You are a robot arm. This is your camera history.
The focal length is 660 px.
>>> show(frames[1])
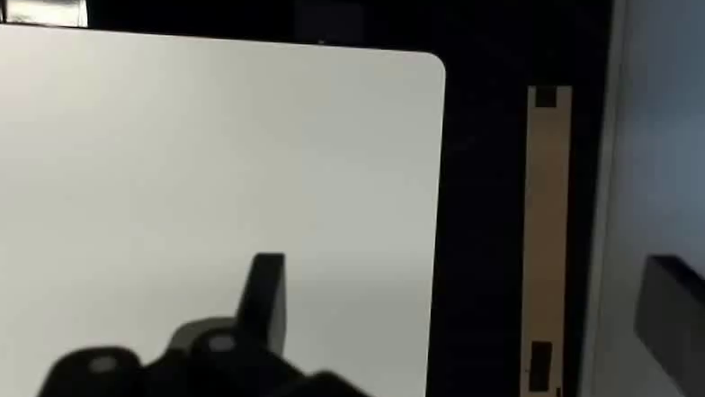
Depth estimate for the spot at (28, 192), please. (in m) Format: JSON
{"result_m": 0.52}
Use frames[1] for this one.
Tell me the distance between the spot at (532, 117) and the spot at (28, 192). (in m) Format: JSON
{"result_m": 1.16}
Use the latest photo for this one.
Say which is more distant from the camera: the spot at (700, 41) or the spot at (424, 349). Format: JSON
{"result": "spot at (700, 41)"}
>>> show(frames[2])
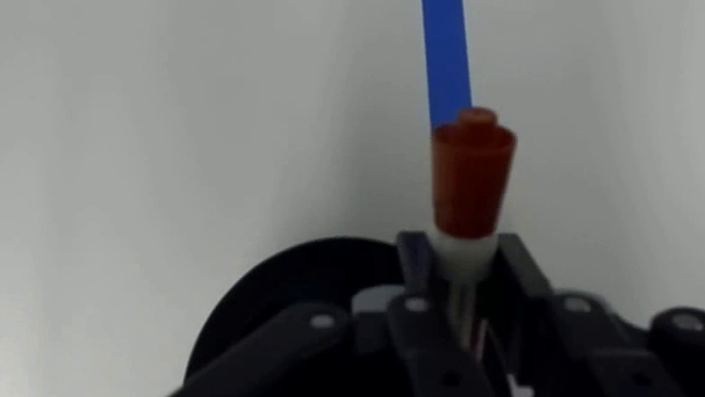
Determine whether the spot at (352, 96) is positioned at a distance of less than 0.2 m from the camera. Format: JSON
{"result": false}
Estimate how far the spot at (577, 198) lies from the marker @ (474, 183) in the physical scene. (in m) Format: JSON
{"result_m": 0.22}
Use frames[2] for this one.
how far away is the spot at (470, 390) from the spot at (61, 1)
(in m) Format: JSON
{"result_m": 0.29}
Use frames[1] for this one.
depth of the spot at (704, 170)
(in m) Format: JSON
{"result_m": 1.20}
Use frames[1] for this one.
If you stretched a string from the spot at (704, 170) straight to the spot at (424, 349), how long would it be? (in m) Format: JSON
{"result_m": 0.83}
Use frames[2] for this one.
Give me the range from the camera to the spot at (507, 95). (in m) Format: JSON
{"result_m": 0.35}
